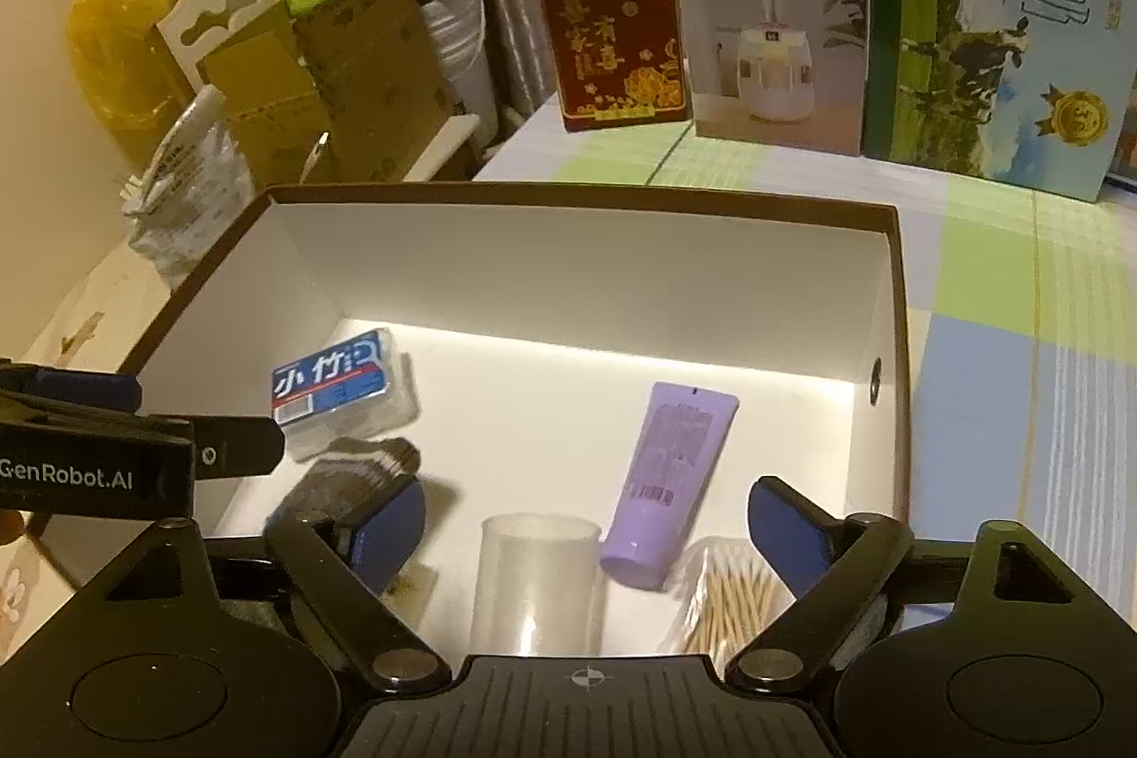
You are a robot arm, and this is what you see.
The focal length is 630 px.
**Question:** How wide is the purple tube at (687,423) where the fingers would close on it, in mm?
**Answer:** 33 mm

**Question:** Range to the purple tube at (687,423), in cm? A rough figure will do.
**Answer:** 30 cm

